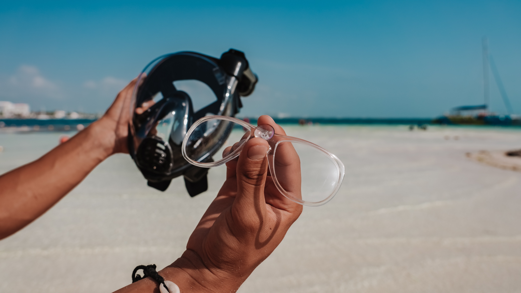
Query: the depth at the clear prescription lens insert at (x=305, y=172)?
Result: 27.7 cm
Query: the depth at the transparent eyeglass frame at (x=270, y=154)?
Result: 26.2 cm
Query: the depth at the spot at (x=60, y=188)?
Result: 34.2 cm
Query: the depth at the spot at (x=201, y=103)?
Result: 35.0 cm
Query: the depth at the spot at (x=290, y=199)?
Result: 25.9 cm
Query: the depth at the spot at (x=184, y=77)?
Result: 34.9 cm
